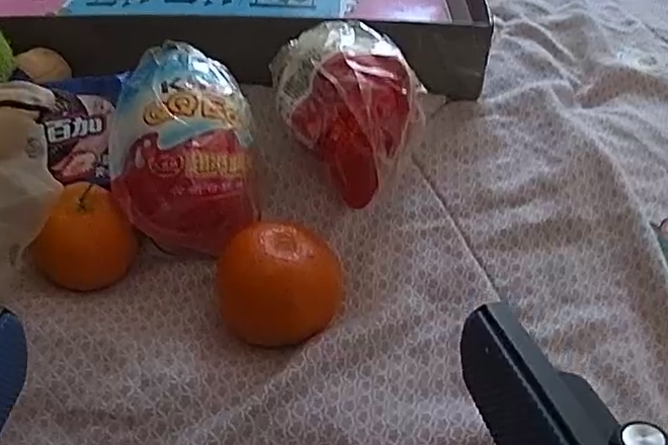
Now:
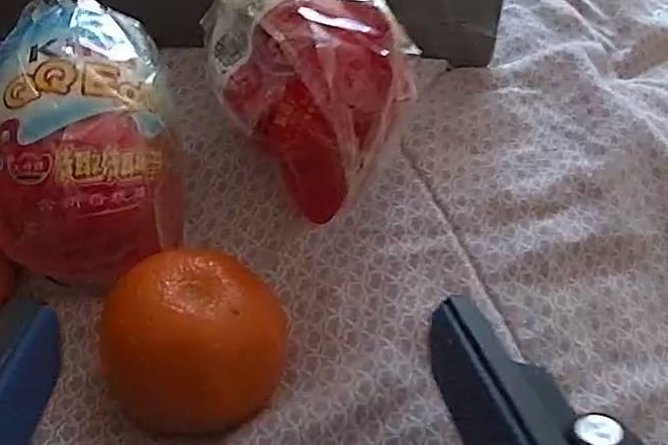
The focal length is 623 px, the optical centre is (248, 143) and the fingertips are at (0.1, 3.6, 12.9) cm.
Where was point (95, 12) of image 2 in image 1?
[202, 59]
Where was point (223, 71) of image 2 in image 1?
[290, 102]
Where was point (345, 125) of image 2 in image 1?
[378, 141]
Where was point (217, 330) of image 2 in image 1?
[302, 270]
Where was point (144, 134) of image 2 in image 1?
[242, 144]
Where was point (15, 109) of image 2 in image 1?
[154, 125]
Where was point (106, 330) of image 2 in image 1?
[223, 275]
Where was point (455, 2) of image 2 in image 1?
[453, 52]
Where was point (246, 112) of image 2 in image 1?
[309, 131]
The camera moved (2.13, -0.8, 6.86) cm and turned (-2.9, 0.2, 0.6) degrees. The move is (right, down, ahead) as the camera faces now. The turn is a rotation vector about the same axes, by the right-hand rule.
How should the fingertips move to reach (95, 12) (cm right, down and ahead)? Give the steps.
Match in image 1: (202, 59)
Lens distortion: small
With the camera's turn undone = (202, 59) rotated by (2.9, -0.2, -0.6) degrees = (198, 27)
Parallax in x = 198 − 95 = 103 px
Pixels from centre = 198 − 248 = -50 px
Depth = (focal length × move right − pixels from centre × move ahead) ÷ parallax = (623 × 2.13 − (-50) × 6.86) ÷ 103 = (1326.99 − (-343)) ÷ 103 = 1669.99 ÷ 103 = 16.2 cm
Right of the camera ≈ -4.1 cm
Down from the camera ≈ -3.5 cm
Offset = (right, down, depth) − fingertips = (-4.1, -3.5, 16.2) − (0.1, 3.6, 12.9) = (-4.2, -7.1, 3.3) cm
Between the fingers? no
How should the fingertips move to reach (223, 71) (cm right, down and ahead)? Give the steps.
Match in image 1: (290, 102)
Lens distortion: small
With the camera's turn undone = (290, 102) rotated by (2.9, -0.2, -0.6) degrees = (287, 70)
Parallax in x = 287 − 223 = 64 px
Pixels from centre = 287 − 248 = 39 px
Depth = (focal length × move right − pixels from centre × move ahead) ÷ parallax = (623 × 2.13 − 39 × 6.86) ÷ 64 = (1326.99 − 267.54) ÷ 64 = 1059.45 ÷ 64 = 16.6 cm
Right of the camera = (x − centre x) × depth ÷ focal length = (223 − 248) × 16.6 ÷ 623 = -0.7 cm
Down from the camera = (y − centre y) × depth ÷ focal length = (71 − 143) × 16.6 ÷ 623 = -1.9 cm
Offset = (right, down, depth) − fingertips = (-0.7, -1.9, 16.6) − (0.1, 3.6, 12.9) = (-0.8, -5.5, 3.7) cm
Between the fingers? no
